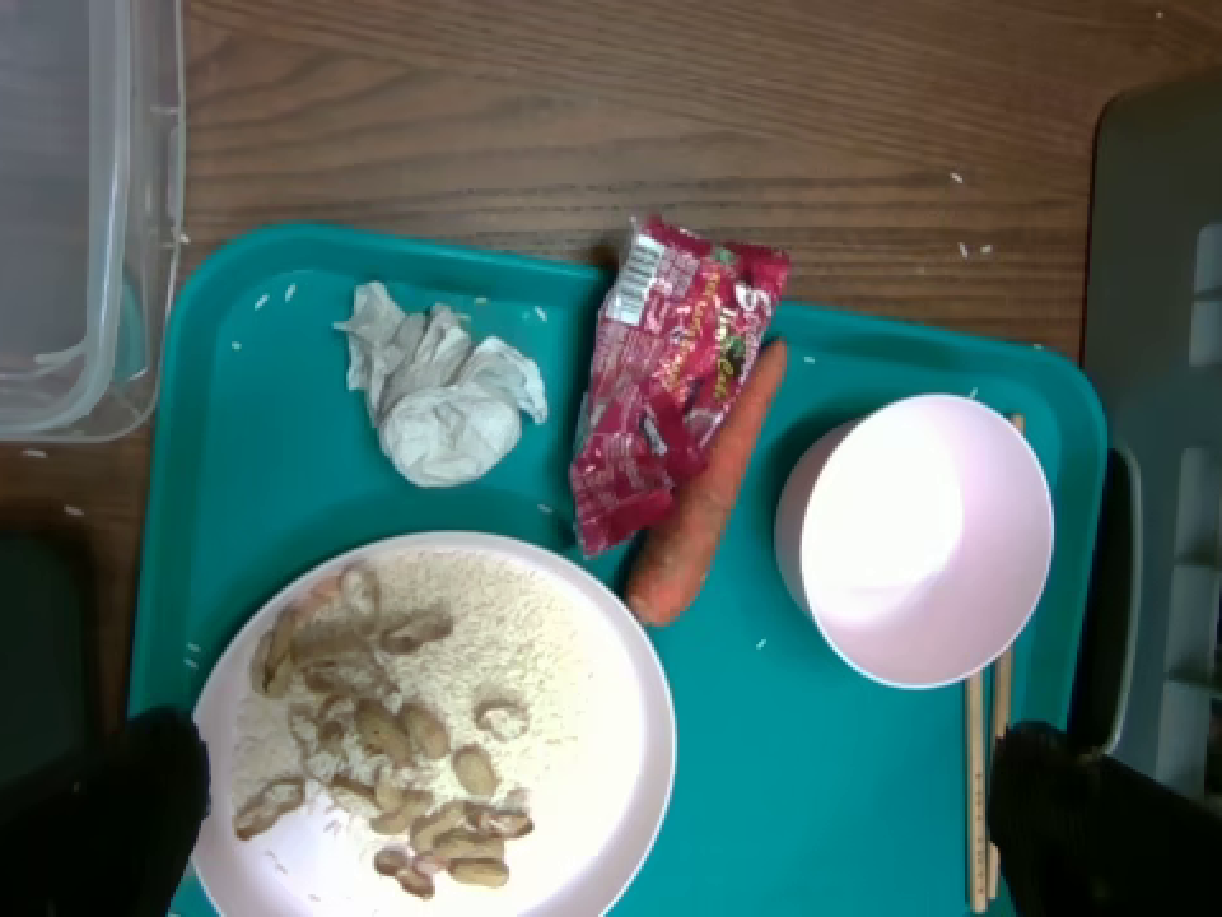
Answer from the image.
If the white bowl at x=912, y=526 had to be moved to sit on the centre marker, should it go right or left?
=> Left.
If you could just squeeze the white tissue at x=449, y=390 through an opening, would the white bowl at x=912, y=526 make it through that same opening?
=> No.
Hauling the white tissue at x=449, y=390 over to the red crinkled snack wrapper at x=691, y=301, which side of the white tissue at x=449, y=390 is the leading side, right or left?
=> Right.
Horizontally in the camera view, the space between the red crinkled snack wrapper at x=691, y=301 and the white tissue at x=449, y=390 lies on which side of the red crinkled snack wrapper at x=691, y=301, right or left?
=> Left.
